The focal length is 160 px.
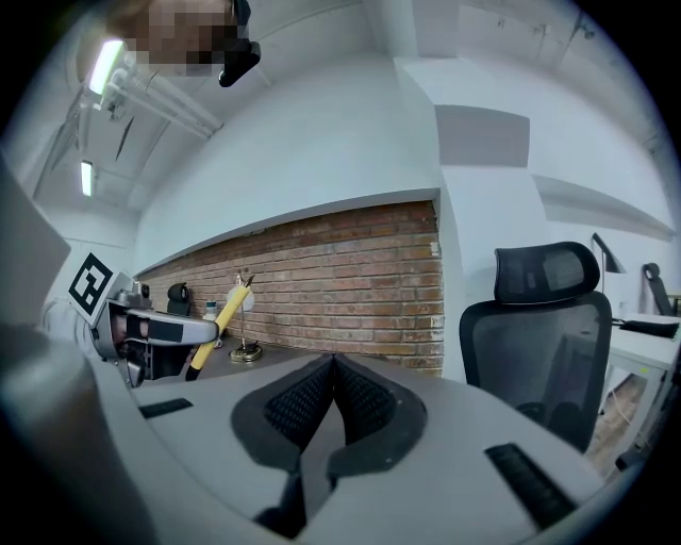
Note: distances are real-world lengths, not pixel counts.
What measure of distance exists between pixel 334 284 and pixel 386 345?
1.172 feet

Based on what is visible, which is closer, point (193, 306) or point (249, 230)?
point (249, 230)

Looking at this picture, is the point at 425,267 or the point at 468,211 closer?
the point at 468,211

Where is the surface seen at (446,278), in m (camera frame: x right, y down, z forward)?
(0.424, 0.022, 0.562)

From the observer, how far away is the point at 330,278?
74.9 centimetres

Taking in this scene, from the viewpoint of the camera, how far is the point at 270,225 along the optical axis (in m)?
0.811

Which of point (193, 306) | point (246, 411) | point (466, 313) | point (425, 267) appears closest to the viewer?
point (246, 411)

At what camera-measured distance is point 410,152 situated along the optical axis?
53.9 cm

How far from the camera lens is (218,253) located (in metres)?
1.035

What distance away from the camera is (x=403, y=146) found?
0.548 meters

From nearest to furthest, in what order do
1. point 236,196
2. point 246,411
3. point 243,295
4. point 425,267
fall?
point 246,411
point 243,295
point 425,267
point 236,196

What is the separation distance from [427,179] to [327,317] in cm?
72.4

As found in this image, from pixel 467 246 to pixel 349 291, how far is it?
0.490 metres

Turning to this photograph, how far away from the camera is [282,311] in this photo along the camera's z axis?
817 mm

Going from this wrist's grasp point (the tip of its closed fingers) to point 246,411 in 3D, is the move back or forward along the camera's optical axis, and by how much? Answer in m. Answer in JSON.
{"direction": "back", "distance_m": 0.063}

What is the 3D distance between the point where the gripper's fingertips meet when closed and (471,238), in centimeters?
54.4

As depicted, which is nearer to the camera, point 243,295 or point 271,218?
point 243,295

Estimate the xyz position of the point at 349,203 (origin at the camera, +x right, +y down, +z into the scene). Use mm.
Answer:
(47, -290, 642)

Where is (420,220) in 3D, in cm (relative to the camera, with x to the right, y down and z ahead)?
(36.2, -22.9, 64.2)

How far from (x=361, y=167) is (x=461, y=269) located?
544 mm

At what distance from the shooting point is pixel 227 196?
84.5cm

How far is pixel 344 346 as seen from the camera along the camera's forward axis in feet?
2.300

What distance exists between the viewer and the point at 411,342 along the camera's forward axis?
2.016 ft

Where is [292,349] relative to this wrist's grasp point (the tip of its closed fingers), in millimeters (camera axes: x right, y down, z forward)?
(-228, 337, 646)

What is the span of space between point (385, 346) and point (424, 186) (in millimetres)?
665

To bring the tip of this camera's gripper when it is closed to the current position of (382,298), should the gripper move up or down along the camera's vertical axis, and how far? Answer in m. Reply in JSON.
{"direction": "down", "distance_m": 0.057}

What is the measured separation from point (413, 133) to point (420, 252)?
21.20 inches
